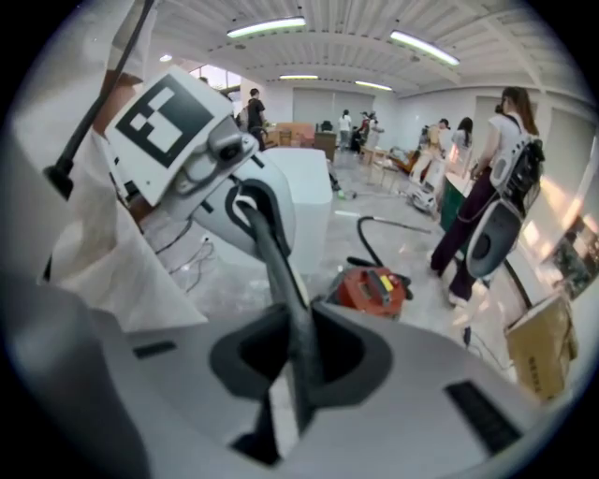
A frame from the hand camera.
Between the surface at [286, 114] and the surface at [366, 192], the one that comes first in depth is the surface at [366, 192].
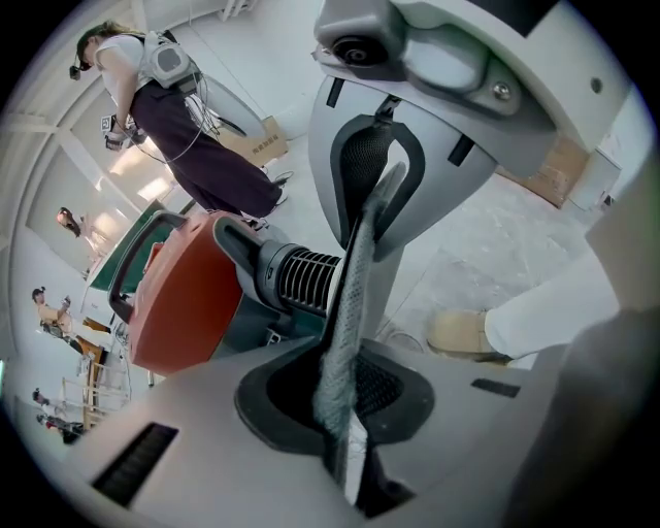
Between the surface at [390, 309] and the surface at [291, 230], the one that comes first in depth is the surface at [390, 309].
